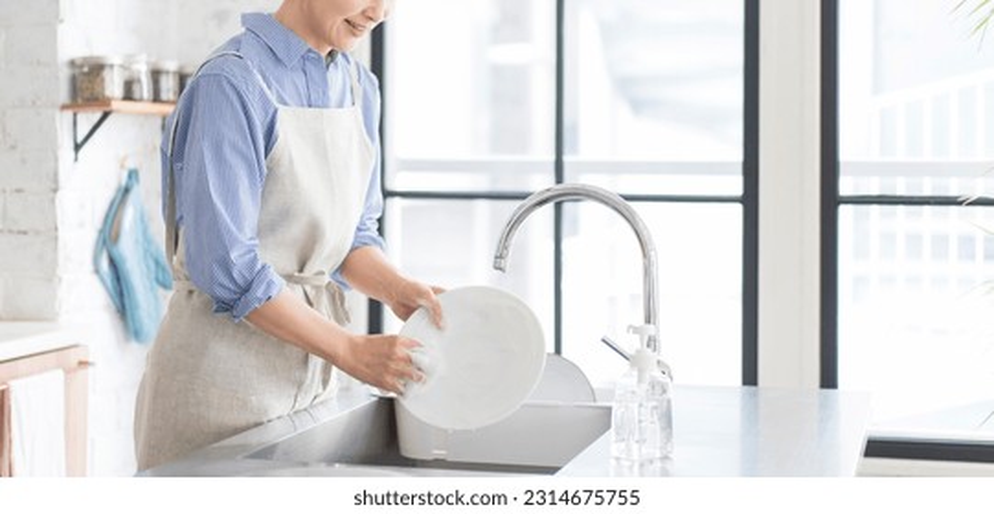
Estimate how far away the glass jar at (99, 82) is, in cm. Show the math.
Edges: (69, 79), (123, 79)
Physical span ~ 14.0 cm
Span in the image = 123 - 69 = 54 px
Focal length ~ 1470 px
Distance = focal length * physical span / span in the image = 1470 * 14.0 / 54 = 381.1 cm
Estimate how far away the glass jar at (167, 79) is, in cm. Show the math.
Edges: (165, 60), (165, 102)
Physical span ~ 11.3 cm
Span in the image = 102 - 60 = 42 px
Distance = focal length * physical span / span in the image = 1470 * 11.3 / 42 = 395.5 cm
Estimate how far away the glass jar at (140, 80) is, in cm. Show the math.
Edges: (138, 54), (138, 100)
Physical span ~ 12.4 cm
Span in the image = 100 - 54 = 46 px
Distance = focal length * physical span / span in the image = 1470 * 12.4 / 46 = 396.3 cm
